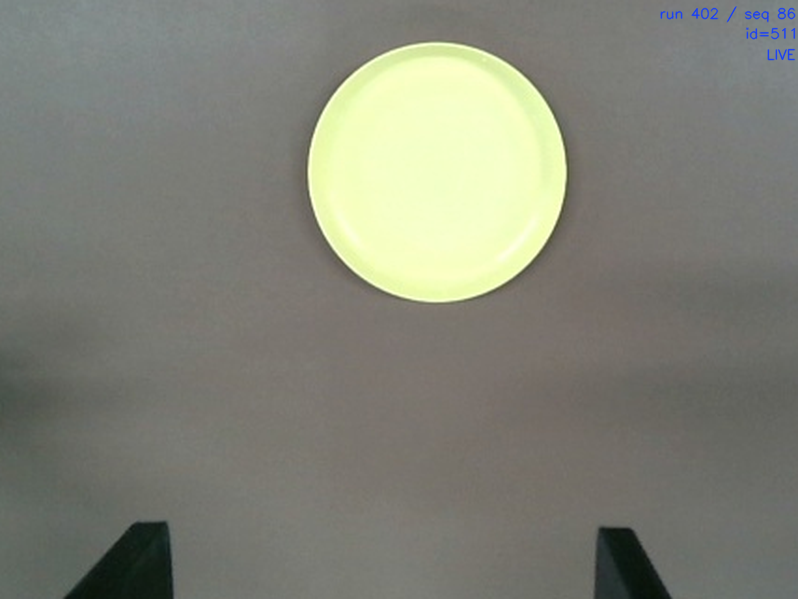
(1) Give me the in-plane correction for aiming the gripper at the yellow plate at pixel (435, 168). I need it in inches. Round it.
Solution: right by 0 / up by 4
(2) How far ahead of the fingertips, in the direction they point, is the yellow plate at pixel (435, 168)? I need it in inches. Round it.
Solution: 15
